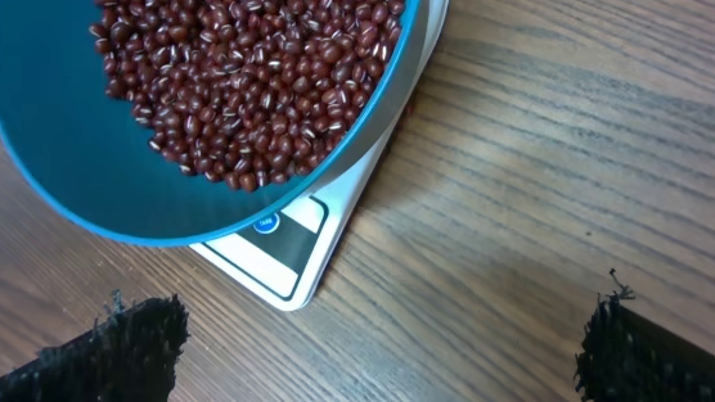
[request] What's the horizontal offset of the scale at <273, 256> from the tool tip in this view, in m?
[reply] Taken left-right from the claw, the scale at <273, 256> is located 0.058 meters left.
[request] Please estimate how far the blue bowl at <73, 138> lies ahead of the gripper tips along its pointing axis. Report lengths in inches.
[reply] To be level with the blue bowl at <73, 138>, the gripper must still advance 3.0 inches.
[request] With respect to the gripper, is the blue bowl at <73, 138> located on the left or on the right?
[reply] Relative to the end effector, the blue bowl at <73, 138> falls on the left.
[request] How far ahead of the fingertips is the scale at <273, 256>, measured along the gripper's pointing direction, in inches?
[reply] Projected onto the approach axis, the distance from the fingertips to the scale at <273, 256> comes to 3.9 inches.
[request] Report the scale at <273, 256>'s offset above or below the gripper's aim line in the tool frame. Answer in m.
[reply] The up/down move of the end effector in its own frame that lines it up with the scale at <273, 256> is 0.054 meters down.
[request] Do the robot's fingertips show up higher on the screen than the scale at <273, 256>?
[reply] No.
